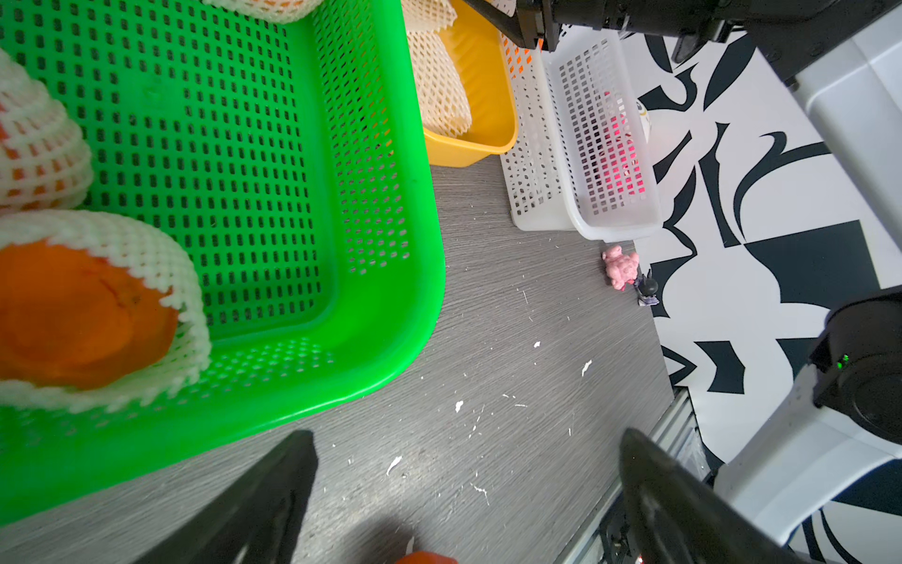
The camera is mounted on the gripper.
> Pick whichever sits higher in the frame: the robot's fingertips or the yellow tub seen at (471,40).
the yellow tub seen at (471,40)
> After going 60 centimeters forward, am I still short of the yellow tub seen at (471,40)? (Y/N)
N
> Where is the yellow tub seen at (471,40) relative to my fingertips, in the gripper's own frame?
0.5 inches to the right, 5.8 inches up, 14.6 inches forward
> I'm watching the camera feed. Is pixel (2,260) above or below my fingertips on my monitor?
above
